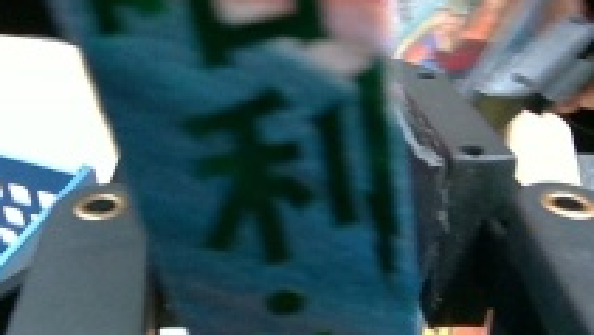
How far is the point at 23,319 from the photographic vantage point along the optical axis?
59 millimetres

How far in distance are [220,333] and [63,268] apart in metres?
0.021

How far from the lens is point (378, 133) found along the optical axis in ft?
0.206

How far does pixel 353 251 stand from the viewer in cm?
7.1

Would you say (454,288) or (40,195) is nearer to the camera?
(454,288)

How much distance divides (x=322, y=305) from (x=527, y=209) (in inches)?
1.09

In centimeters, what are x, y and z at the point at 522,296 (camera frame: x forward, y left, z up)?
(7.9, -2.8, -1.6)

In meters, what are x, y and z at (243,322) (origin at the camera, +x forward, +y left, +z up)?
(0.079, 0.007, -0.020)

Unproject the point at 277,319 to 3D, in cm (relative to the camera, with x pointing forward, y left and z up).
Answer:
(7.9, 0.3, -1.9)

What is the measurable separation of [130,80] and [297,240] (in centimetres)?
2.7

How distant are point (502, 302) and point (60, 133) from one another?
42.2 centimetres

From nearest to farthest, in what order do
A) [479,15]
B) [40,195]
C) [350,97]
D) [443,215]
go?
[350,97]
[443,215]
[479,15]
[40,195]

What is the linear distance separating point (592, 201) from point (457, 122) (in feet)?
0.065

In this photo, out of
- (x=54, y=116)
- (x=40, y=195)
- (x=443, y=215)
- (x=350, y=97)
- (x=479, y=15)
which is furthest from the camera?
(x=54, y=116)

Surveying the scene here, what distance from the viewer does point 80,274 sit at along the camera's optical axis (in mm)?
66

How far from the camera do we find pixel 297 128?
6.3 cm

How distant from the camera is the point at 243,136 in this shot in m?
0.063

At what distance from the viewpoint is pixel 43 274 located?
0.217ft

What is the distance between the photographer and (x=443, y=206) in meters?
0.083

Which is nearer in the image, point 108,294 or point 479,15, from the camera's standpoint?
point 108,294

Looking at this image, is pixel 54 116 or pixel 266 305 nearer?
pixel 266 305

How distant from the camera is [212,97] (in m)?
0.060

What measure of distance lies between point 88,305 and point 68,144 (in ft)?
1.326
